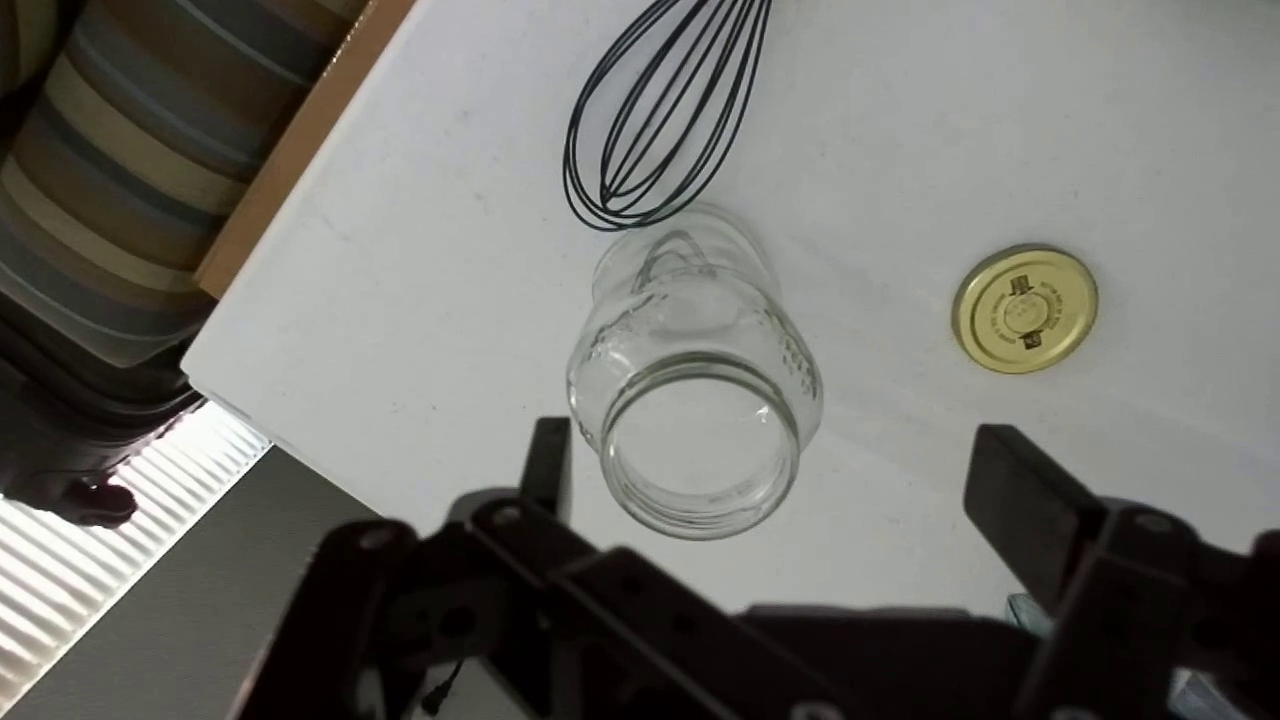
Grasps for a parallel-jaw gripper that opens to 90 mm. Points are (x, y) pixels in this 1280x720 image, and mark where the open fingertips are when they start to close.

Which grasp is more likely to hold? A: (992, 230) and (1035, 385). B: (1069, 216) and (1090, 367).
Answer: A

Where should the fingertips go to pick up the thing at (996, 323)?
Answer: [[955, 370], [1094, 239]]

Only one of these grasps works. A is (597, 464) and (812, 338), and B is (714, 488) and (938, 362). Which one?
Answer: A

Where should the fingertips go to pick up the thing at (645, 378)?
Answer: [[591, 456], [820, 356]]

